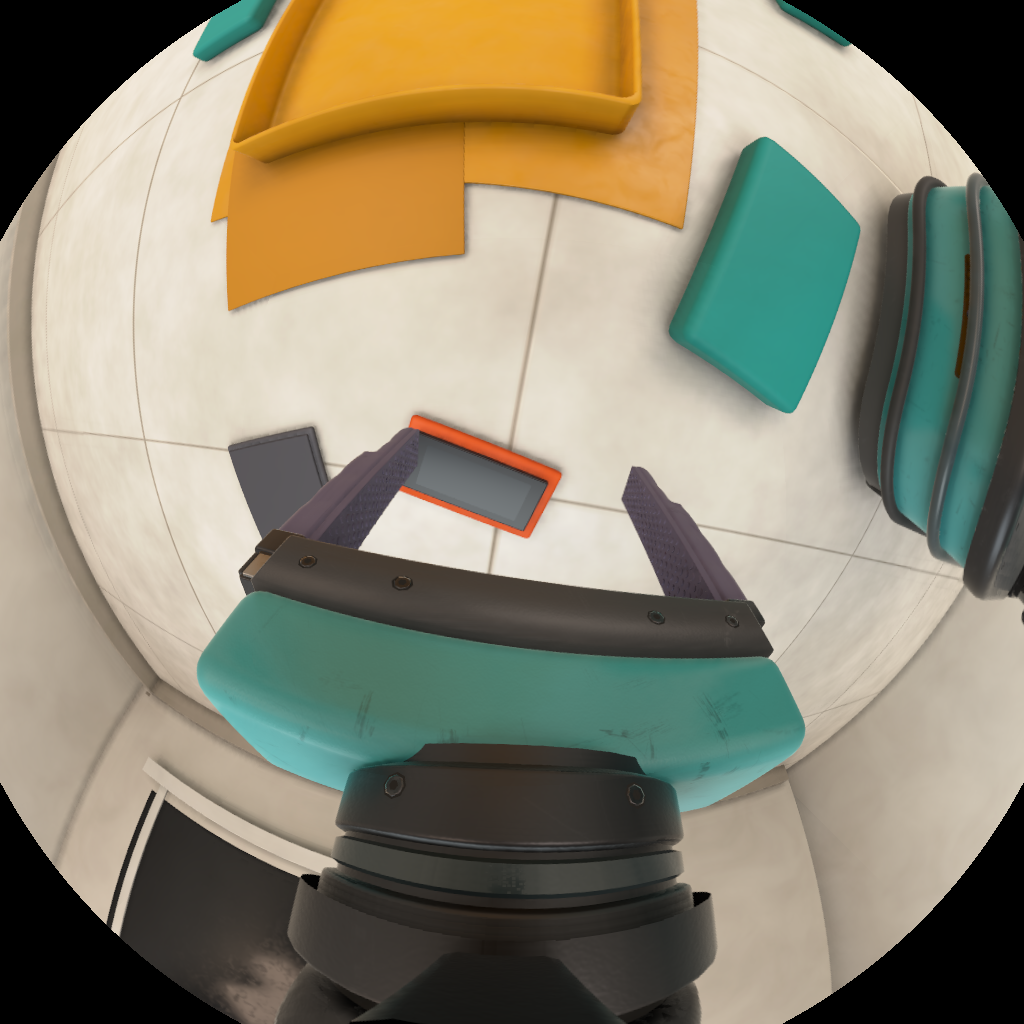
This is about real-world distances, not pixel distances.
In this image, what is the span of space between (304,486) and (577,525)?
316mm

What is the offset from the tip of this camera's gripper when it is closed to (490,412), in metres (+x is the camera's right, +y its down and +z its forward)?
(-0.028, -0.066, 0.116)

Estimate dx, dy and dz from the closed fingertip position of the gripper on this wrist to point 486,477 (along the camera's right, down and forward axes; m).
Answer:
(-0.032, -0.005, 0.131)

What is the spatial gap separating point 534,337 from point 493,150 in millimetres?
193

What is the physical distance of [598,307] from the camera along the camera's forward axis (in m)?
0.27

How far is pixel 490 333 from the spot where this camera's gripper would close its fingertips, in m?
0.15

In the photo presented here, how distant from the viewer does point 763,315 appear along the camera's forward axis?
0.21 metres

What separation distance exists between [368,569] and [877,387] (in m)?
0.48

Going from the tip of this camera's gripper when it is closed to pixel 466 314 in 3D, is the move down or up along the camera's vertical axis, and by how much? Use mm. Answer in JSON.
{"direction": "up", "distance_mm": 148}

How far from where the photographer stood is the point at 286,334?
0.28 meters

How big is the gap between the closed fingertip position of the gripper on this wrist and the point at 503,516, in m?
0.16

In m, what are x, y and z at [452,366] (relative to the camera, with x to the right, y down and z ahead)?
(-0.055, -0.135, 0.301)

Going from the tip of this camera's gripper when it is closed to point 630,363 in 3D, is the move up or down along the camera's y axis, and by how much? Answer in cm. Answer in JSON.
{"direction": "up", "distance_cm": 10.9}

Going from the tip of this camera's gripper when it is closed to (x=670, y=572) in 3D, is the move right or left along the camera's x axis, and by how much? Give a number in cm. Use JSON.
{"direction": "right", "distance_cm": 6.0}

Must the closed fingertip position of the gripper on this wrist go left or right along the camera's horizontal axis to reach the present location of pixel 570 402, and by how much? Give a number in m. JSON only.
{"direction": "right", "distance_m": 0.048}

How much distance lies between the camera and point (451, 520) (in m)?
0.38

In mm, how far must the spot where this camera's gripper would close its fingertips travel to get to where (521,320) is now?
159

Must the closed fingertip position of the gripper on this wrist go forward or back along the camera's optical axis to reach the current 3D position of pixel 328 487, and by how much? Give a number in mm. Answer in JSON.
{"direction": "back", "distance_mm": 84}

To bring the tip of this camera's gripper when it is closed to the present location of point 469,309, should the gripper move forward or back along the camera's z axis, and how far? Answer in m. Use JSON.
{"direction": "forward", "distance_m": 0.068}

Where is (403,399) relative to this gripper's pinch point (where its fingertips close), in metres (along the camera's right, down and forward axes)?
(-0.113, -0.081, 0.111)
